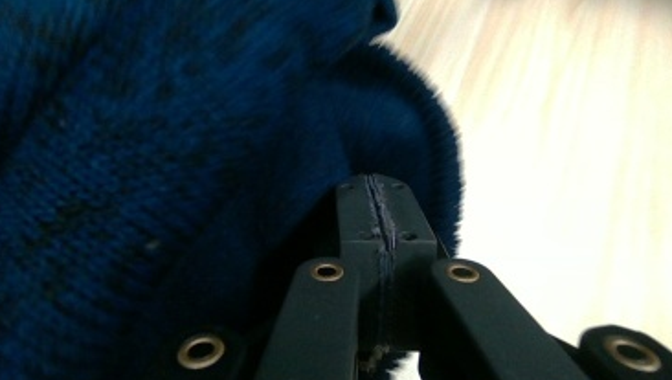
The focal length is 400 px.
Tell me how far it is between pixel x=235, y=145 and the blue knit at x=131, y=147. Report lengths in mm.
21 mm.

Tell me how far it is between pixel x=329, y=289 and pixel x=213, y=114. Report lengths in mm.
45 mm.

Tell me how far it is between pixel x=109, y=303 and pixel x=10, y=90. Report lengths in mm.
49 mm.

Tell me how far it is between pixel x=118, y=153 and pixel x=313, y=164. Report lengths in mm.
42 mm.

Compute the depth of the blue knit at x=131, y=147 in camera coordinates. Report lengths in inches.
3.2 in.

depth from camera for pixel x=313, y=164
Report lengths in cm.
9.6 cm.

